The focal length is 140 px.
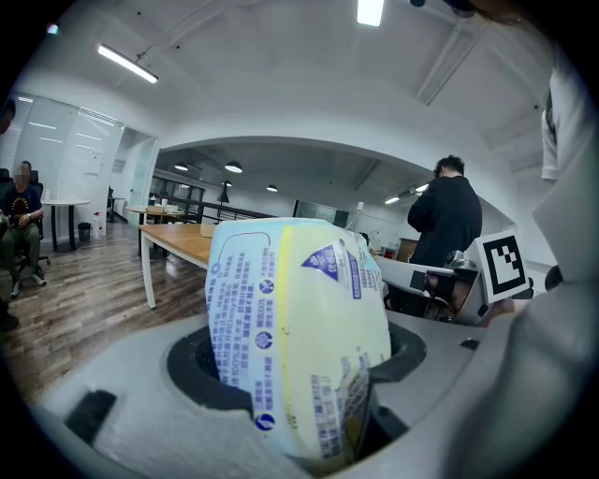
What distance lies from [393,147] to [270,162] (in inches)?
225.34

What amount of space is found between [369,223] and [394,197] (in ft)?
7.52

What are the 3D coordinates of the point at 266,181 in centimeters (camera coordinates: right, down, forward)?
(-186.8, -340.3, 775.1)

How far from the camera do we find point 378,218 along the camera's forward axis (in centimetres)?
696.2

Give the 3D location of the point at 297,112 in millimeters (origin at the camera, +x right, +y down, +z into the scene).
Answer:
(-19, -1889, 1683)

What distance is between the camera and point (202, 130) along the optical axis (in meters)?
2.02

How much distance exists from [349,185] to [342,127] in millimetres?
6073

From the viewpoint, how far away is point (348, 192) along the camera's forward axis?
23.536ft

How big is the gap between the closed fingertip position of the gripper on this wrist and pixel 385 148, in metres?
2.22

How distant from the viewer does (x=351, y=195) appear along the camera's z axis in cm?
717.6

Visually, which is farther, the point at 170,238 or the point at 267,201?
the point at 267,201

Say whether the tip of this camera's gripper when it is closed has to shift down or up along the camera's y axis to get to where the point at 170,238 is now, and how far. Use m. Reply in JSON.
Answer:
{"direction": "up", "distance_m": 0.062}

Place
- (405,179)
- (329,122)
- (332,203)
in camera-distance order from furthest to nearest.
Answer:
(332,203) > (405,179) > (329,122)

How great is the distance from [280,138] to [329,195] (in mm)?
6005

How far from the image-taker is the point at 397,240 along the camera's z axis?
683.8cm

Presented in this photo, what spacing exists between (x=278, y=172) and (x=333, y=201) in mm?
3378

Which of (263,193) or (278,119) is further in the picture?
(263,193)

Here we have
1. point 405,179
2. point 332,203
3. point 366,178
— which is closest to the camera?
point 405,179

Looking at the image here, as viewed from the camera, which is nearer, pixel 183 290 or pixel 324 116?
pixel 183 290

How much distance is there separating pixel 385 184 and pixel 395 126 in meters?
4.71

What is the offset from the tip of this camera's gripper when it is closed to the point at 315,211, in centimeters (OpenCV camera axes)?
(103.3, -170.8, 820.4)

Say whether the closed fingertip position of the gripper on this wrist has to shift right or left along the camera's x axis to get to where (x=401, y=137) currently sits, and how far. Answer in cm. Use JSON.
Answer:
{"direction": "right", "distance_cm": 143.2}

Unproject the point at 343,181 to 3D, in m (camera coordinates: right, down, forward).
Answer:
(2.320, -2.943, 6.733)

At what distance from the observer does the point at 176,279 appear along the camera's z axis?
144.8 centimetres

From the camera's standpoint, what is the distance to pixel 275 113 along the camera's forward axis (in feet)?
5.72

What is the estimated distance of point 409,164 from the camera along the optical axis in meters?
1.52

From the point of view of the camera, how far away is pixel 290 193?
7.81m
